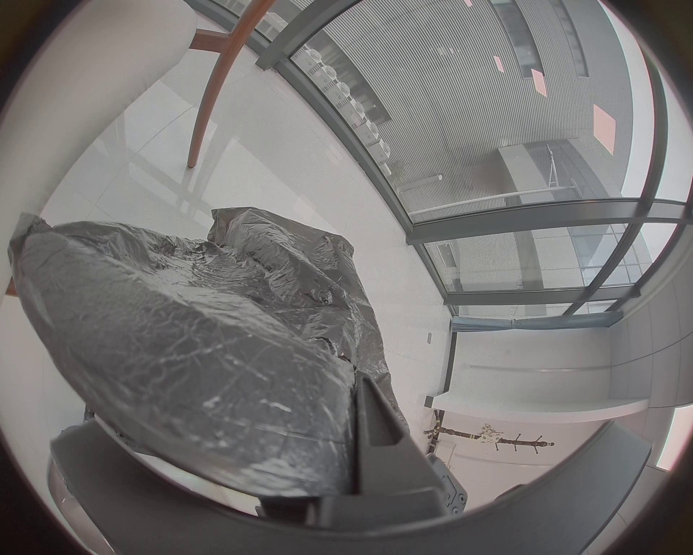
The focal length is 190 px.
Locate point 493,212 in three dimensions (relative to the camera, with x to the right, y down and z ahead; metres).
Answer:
(1.033, -0.460, 1.071)

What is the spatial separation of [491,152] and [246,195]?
3.991 ft

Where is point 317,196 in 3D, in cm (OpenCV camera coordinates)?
(-11.5, -31.6, 69.0)

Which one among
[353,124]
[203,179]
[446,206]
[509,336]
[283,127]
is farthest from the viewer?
[509,336]

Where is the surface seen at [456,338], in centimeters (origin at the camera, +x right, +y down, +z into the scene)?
(194.2, 108.3, 292.8)

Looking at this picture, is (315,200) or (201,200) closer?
(201,200)

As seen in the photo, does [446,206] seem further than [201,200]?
Yes

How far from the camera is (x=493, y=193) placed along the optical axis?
3.175 feet

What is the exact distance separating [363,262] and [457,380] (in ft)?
10.23

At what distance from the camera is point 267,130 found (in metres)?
0.51

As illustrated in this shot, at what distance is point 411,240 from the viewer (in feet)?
4.54

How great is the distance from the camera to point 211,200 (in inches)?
15.89

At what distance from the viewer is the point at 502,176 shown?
0.84 m

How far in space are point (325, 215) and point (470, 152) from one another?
0.90 m

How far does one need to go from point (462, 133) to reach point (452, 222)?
2.165 feet

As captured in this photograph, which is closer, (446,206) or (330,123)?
(330,123)

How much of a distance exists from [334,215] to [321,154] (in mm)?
275

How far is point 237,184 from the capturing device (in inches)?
17.90

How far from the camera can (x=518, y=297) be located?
6.153 feet

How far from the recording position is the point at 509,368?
2239mm

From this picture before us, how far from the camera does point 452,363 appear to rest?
280.3 centimetres

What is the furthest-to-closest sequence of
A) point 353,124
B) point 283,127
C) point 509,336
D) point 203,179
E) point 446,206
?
point 509,336 > point 446,206 > point 353,124 > point 283,127 > point 203,179

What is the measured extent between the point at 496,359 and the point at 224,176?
12.576 ft
